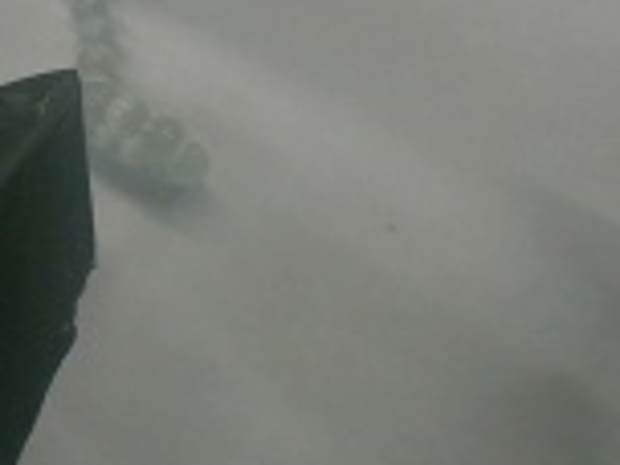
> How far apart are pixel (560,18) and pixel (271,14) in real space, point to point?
44 mm
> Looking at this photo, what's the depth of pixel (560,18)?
132 mm
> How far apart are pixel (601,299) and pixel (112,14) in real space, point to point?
84 mm
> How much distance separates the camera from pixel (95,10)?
137 mm
